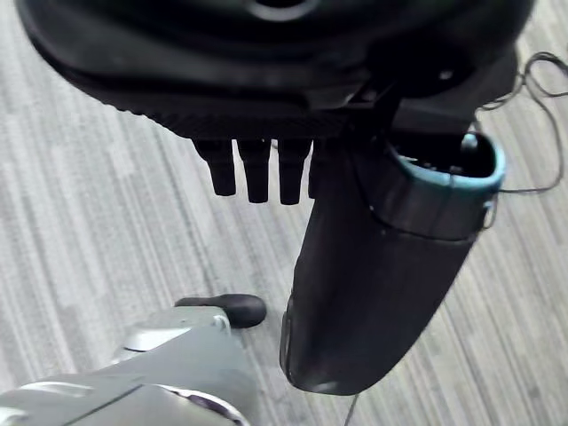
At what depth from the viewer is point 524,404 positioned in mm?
645

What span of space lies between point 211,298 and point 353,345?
569 millimetres

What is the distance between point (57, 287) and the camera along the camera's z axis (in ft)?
1.833

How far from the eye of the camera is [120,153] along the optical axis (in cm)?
60.2

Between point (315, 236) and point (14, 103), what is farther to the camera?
point (14, 103)

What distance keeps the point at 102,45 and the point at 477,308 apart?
80.5cm

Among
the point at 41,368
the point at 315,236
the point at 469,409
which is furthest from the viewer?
the point at 469,409

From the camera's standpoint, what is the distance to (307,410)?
1.902ft

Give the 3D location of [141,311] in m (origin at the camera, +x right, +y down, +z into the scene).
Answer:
(-0.326, 0.186, 0.565)

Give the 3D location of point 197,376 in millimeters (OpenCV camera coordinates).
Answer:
(-74, 114, 200)

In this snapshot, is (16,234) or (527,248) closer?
(16,234)

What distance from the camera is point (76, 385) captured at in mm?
155

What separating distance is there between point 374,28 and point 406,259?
39 millimetres

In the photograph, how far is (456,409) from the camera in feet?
2.026

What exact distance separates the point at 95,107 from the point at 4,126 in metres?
0.199

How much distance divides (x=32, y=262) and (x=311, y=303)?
2.442ft

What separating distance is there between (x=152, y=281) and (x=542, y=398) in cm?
97.2

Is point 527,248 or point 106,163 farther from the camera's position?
point 527,248

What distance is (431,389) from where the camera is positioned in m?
0.613

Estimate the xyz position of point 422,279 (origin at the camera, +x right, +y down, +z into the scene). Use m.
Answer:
(0.026, 0.011, 0.055)

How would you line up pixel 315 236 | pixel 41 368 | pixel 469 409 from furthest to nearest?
pixel 469 409 → pixel 41 368 → pixel 315 236

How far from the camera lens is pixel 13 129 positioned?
1.912 feet

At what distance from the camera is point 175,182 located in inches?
23.94
